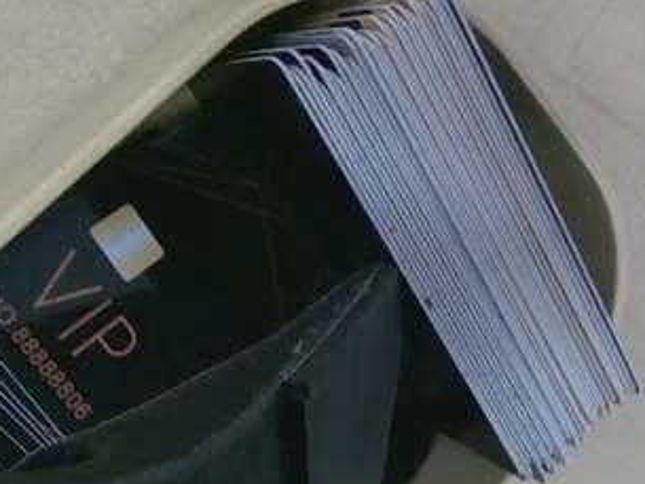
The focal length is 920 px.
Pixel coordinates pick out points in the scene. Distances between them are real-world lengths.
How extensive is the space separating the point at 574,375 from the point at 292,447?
0.083 m

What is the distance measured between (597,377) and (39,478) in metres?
0.115

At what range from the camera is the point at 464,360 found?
6.07 inches

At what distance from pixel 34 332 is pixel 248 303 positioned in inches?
1.35

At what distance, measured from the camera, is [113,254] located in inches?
6.60

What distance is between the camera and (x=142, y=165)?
0.169 metres

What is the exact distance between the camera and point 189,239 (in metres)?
0.172

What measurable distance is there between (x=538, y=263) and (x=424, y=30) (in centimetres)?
4.4

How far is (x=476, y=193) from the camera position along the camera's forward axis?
0.490ft

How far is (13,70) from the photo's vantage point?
0.594ft

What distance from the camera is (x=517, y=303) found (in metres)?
0.156

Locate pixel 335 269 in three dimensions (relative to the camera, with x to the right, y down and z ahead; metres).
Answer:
(0.003, 0.005, 0.180)

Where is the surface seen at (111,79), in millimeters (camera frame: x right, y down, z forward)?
(-38, -31, 186)

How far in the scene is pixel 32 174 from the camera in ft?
0.603

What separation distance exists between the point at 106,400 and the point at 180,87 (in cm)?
5.6

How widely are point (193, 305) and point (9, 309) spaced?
0.028 metres

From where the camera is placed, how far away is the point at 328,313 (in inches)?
4.72

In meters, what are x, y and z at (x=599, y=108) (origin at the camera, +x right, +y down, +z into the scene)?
(0.069, -0.034, 0.224)

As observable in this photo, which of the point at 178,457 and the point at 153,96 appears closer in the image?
the point at 178,457
